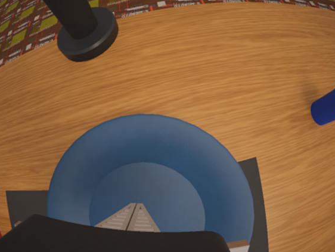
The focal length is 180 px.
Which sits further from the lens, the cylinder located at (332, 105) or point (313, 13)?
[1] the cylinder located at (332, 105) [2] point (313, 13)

2

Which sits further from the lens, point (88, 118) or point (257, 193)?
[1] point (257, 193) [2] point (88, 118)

2

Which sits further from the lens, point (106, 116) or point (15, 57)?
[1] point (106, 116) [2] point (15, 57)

2

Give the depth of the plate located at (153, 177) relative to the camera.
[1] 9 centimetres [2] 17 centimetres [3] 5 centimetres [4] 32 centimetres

2

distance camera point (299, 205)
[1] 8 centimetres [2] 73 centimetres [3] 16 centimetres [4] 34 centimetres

3

